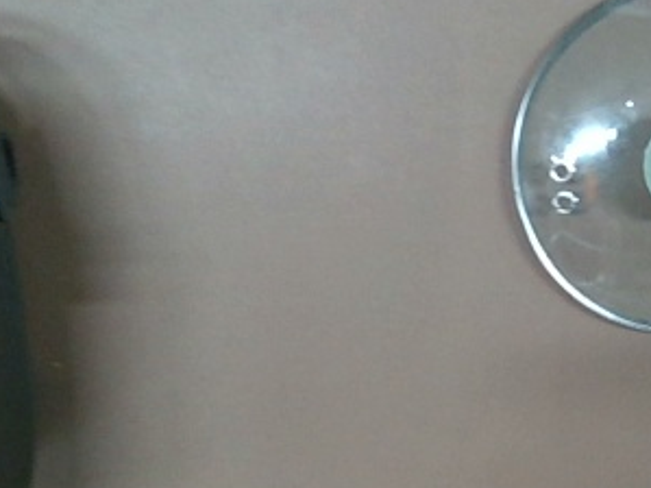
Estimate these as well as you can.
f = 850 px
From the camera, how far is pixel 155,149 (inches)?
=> 24.2 inches
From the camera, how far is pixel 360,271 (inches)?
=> 23.8 inches
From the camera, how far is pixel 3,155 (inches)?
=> 23.8 inches
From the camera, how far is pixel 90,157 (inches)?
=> 24.5 inches
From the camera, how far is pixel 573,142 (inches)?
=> 22.4 inches
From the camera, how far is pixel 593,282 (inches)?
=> 22.8 inches
